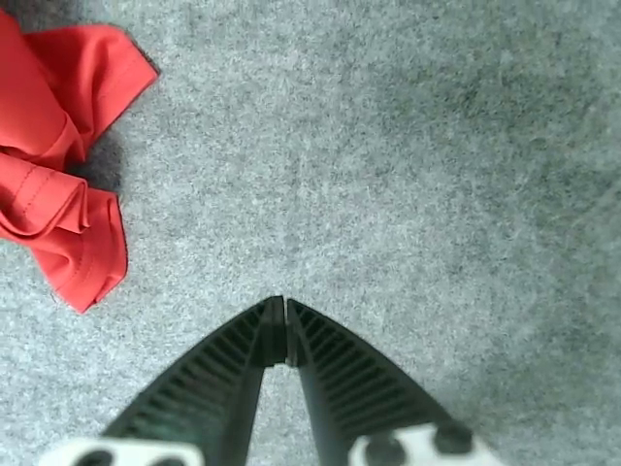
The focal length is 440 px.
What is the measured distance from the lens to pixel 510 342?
0.778ft

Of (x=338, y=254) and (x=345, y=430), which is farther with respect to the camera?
(x=338, y=254)

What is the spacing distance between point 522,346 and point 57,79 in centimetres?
26.9

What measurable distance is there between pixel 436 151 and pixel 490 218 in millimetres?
44

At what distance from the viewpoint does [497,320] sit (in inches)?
9.24

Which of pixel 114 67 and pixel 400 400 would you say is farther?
pixel 114 67

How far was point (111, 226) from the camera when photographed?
22.8 centimetres

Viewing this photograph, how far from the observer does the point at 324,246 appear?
229 mm

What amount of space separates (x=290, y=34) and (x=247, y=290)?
0.130 m

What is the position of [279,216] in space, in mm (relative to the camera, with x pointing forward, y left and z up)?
(226, 15, 9)

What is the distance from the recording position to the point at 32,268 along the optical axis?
0.241 meters

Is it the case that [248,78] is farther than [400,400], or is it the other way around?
[248,78]

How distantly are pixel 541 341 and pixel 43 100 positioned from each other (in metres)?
0.267

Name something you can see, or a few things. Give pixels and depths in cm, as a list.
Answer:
- crumpled red shirt (49,156): 19.1 cm

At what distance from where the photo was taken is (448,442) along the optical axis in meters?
0.075

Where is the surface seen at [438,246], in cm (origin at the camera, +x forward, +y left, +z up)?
(22.6, -6.7, -0.6)

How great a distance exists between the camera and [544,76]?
0.672 feet

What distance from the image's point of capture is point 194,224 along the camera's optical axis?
23.0 cm
